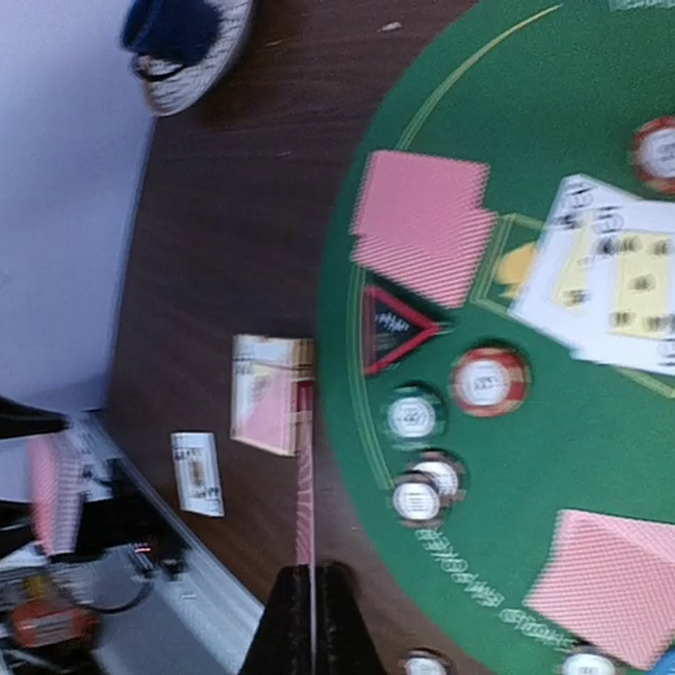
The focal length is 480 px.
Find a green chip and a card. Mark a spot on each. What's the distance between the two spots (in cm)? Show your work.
Green chip: at (415, 408), depth ≈ 29.1 cm
Card: at (193, 449), depth ≈ 45.2 cm
Offset across the image ≈ 19.0 cm
Depth offset = 45.2 − 29.1 = 16.1 cm
Straight-line distance = √(offset across the image² + depth offset²) = √(19.0² + 16.1²) = 24.9 cm
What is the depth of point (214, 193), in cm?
43.3
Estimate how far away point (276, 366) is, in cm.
35.8
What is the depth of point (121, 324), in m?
0.551
